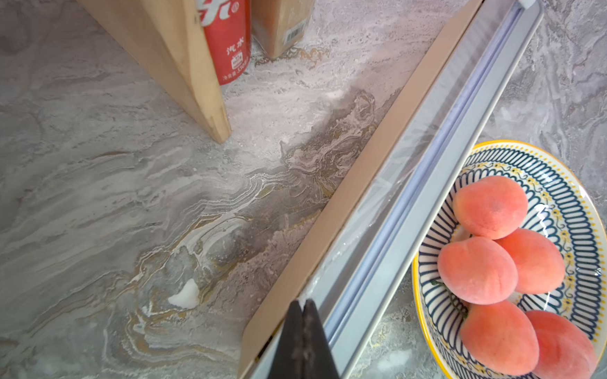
The spot at pixel <76, 38> sits 17.3 cm from the camera.
Measured in 3D, the distance from the spot at pixel <530, 275> to the spot at pixel <420, 272> is 7.9 cm.
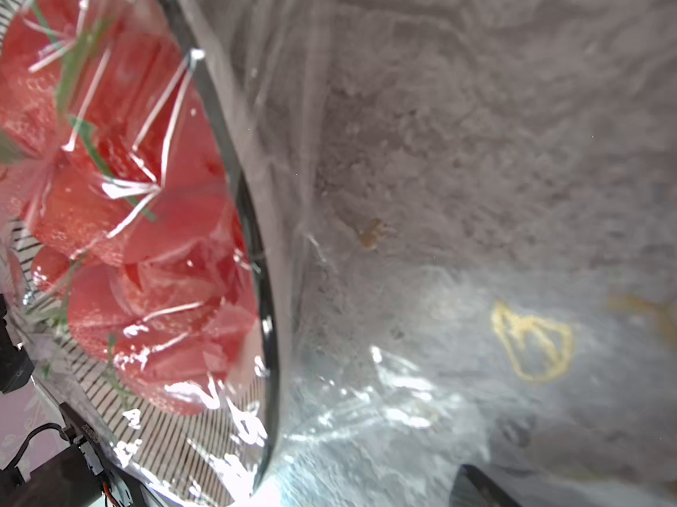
The spot at pixel <554, 334> sits 8.7 cm from the camera.
Measured in 3D, the distance from the spot at pixel <589, 21> to the spot at pixel <544, 478> is 8.5 cm.
